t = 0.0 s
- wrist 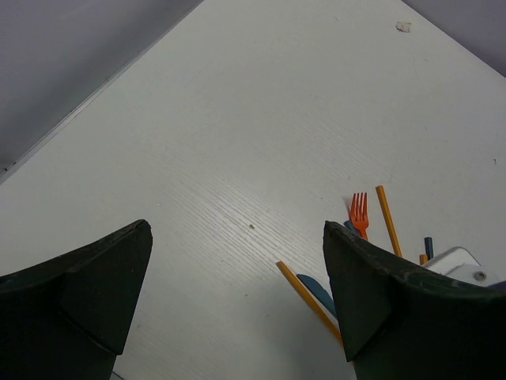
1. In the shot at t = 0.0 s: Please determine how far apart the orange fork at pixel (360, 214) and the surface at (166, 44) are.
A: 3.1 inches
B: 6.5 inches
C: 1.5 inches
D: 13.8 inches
D
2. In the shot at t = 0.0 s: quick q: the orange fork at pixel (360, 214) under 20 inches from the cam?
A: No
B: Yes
B
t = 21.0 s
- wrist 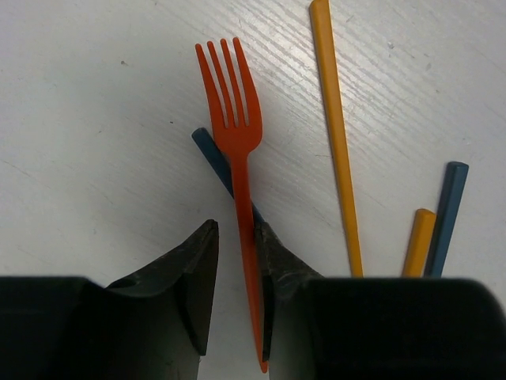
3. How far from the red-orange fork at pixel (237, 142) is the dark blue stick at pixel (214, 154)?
0.5 inches
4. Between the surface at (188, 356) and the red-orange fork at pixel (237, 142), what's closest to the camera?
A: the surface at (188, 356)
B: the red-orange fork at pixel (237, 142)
A
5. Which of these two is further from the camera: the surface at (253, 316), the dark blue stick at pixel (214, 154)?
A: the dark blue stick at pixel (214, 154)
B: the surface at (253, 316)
B
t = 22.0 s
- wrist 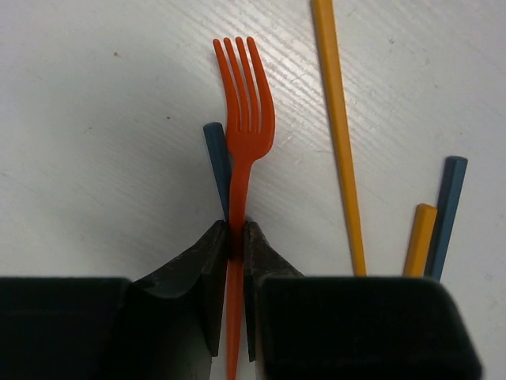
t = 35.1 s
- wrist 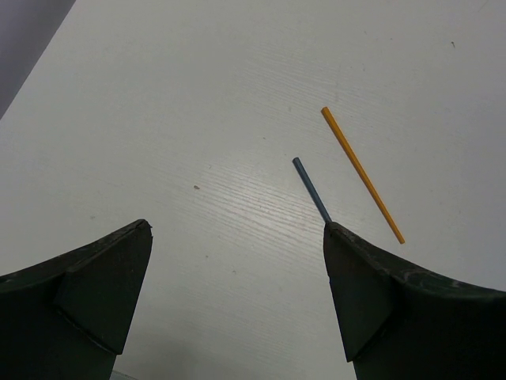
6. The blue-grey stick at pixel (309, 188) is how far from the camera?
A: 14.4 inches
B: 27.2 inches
A
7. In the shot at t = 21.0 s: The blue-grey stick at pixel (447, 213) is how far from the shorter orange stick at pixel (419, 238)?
0.7 inches
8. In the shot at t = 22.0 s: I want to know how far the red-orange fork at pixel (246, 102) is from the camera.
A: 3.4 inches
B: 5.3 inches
B
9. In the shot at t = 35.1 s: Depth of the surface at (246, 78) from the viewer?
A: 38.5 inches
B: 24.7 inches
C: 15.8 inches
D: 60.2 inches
C
